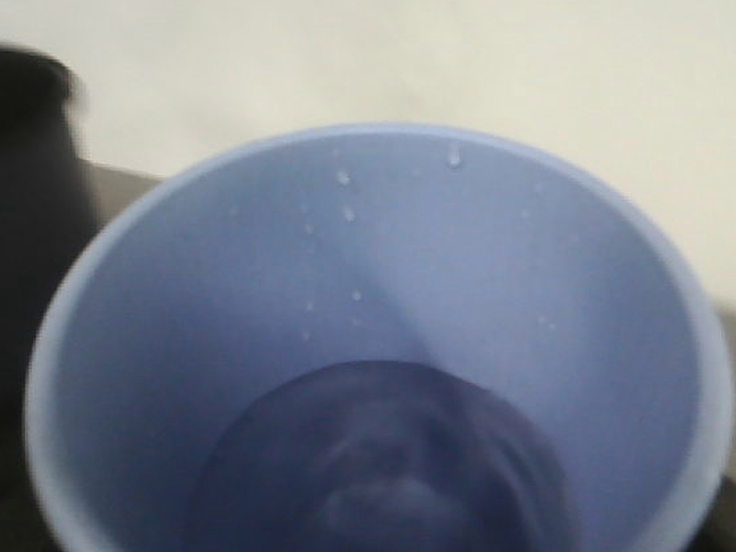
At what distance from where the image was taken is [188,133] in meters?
0.49

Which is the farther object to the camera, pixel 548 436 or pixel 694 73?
pixel 694 73

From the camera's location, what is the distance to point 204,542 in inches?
2.73

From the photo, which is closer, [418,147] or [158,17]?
[418,147]

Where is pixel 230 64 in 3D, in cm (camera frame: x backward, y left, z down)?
(-44.9, 9.5, -14.7)

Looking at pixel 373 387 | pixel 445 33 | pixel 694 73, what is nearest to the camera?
pixel 373 387

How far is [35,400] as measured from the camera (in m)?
0.07

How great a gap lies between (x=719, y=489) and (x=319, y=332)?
0.233 ft

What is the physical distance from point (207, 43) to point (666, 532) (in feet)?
1.47

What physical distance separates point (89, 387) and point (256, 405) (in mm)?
29

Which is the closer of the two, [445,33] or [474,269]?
[474,269]

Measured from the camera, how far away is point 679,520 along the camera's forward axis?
0.225ft

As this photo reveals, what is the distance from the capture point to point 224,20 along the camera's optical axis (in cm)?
43.5

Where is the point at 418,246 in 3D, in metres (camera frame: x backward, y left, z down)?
(-0.121, -0.010, -0.005)

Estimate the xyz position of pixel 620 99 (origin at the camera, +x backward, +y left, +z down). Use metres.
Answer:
(-0.377, -0.148, -0.104)

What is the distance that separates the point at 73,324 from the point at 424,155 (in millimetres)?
61

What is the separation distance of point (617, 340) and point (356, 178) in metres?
0.05

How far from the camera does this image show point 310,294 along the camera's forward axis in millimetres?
120

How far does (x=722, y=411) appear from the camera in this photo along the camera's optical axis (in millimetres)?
111

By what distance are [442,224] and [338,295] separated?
24 millimetres

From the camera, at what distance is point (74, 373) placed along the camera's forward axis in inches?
3.08

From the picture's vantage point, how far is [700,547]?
6.6cm

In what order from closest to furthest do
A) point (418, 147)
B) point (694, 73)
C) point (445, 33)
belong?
point (418, 147) < point (694, 73) < point (445, 33)
